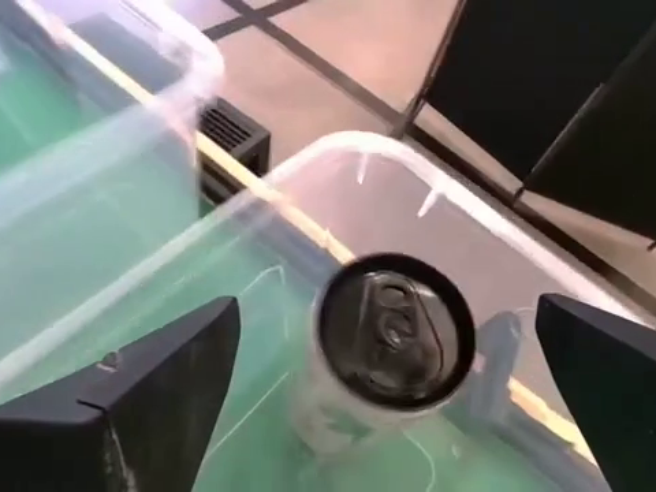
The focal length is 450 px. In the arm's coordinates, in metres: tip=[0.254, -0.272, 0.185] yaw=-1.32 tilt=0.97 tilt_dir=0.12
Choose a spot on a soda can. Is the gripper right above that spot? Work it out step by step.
Soda can: pixel (391, 347)
Where the gripper would land: (367, 377)
Gap right in the picture ≈ 0.008 m
Gap up in the picture ≈ 0.011 m
Picture right, in the arm's axes = (cos(yaw), sin(yaw)) = (cos(-1.32), sin(-1.32)) = (0.248, -0.969)
Picture up, in the arm's axes = (-sin(yaw), cos(yaw)) = (0.969, 0.248)
Move = gap right × picture right + gap up × picture up = 0.008 × (0.248, -0.969) + 0.011 × (0.969, 0.248) = (0.013, -0.005) m
New position = tip + move = (0.254, -0.272) + (0.013, -0.005) = (0.267, -0.277) m
Length of the move = √(0.013² + (-0.005)²) = 0.014 m
Lined up (within 0.02 m)? 0.014 < 0.02, so yes
